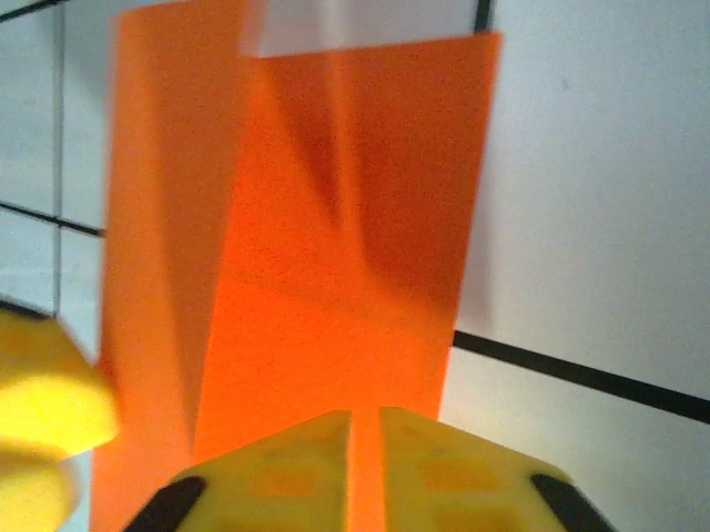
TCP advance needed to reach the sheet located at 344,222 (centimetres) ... 3.9
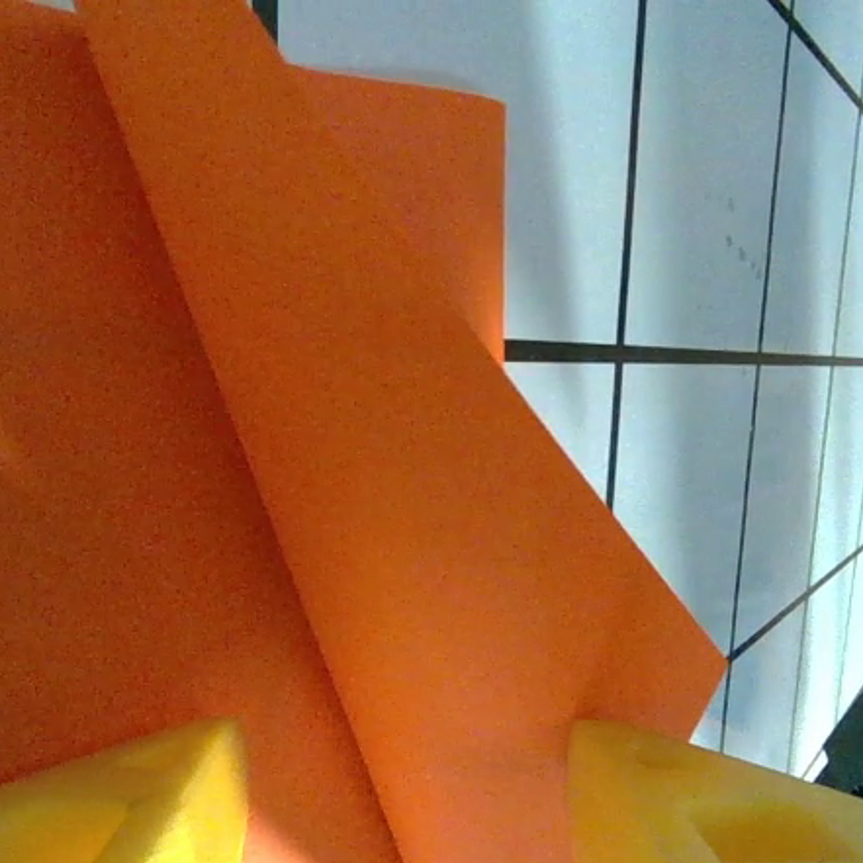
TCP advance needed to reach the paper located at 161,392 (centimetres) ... 1.2
